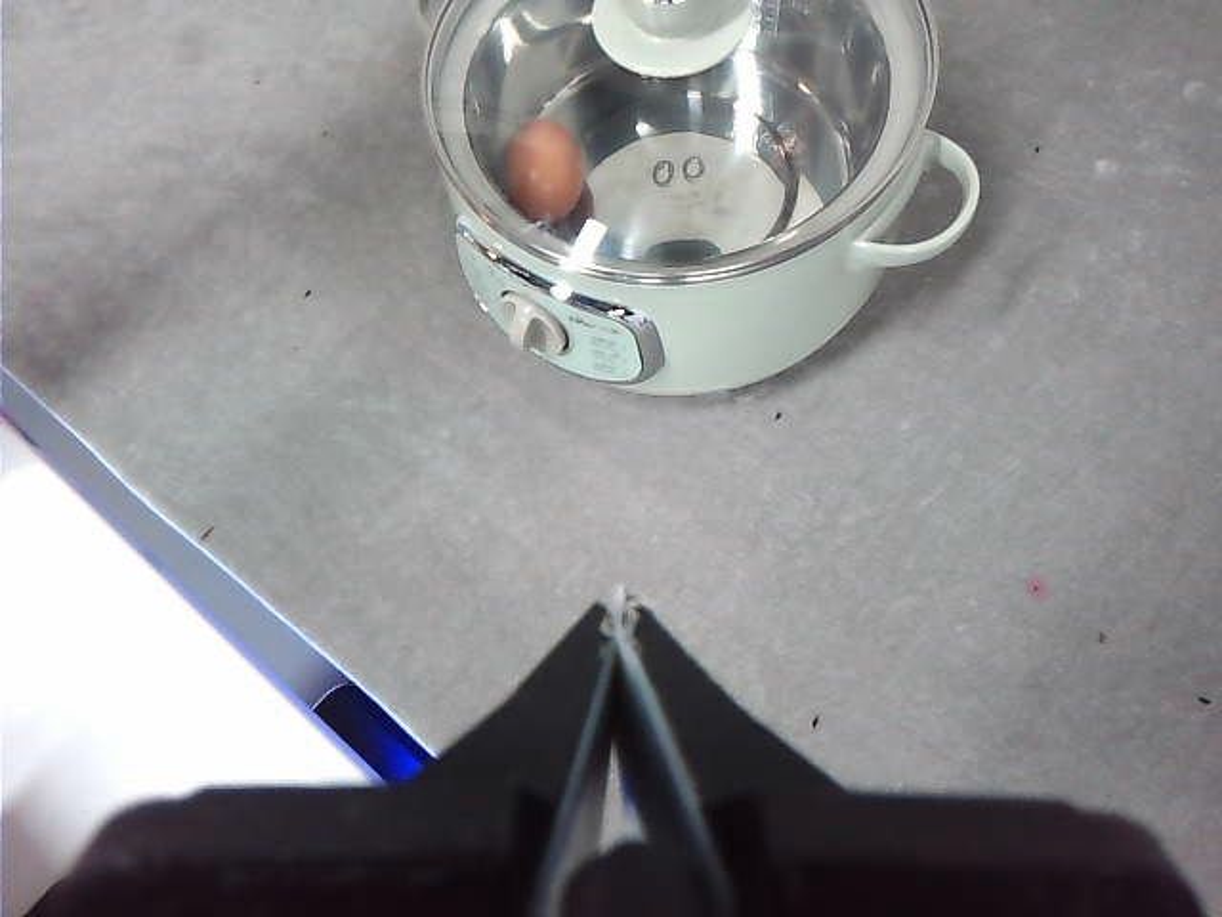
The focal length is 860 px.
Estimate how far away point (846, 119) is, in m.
0.448
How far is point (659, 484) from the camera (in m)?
0.478
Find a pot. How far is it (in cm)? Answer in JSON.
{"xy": [724, 323], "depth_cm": 39.8}
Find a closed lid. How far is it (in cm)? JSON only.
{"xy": [802, 96], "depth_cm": 47.2}
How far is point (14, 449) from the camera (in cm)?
51.3
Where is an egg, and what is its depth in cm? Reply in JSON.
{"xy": [548, 167], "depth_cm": 46.8}
